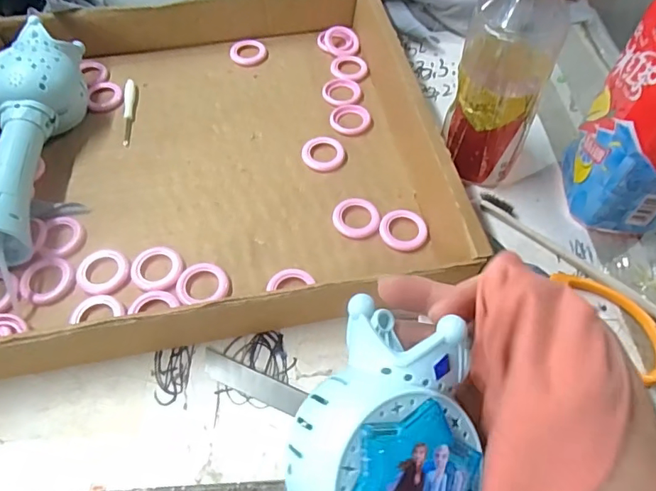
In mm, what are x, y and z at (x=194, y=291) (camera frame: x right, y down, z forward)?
(-98, 34, 361)

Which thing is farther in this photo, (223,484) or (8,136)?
(8,136)

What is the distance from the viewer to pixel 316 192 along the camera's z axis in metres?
0.413

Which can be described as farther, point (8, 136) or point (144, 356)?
point (8, 136)

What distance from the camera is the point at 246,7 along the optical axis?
505mm

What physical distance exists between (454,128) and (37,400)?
361mm

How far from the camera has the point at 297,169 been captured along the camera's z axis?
0.425 meters

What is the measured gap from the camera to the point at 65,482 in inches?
11.56

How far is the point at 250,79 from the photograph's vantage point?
0.498 meters

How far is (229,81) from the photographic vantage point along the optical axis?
49.6 cm

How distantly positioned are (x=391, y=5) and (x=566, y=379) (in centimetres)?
46.2

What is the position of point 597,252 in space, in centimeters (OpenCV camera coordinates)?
(21.5, 0.6, 38.9)

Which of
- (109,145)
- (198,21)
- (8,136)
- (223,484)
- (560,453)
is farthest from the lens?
(198,21)

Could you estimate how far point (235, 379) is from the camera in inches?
13.01

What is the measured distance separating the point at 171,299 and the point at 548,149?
354mm

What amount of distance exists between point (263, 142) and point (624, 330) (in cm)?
32.8

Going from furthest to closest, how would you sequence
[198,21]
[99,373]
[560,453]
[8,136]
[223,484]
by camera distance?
[198,21], [8,136], [99,373], [223,484], [560,453]

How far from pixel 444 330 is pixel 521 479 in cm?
6.0

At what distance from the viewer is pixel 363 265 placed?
0.373 metres

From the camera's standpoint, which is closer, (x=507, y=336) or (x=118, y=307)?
(x=507, y=336)

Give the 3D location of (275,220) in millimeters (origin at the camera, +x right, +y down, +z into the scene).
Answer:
(-42, -20, 397)

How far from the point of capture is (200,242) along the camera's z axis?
1.265 ft

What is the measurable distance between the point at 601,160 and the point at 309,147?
0.756 feet
